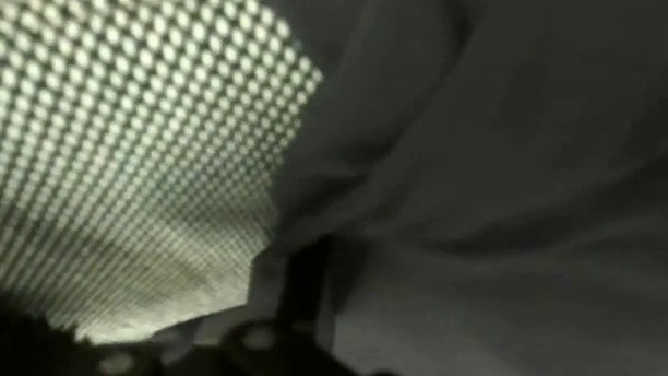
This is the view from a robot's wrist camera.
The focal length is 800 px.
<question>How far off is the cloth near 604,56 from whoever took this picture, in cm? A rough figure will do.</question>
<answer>11</answer>
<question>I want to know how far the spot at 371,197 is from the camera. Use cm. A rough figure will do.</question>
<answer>12</answer>
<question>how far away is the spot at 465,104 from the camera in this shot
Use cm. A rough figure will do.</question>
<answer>11</answer>
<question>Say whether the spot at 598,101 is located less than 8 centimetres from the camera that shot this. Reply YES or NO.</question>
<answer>NO</answer>
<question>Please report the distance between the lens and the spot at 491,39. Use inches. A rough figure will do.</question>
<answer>4</answer>
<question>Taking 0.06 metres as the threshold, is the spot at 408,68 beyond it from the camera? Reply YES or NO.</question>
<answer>YES</answer>
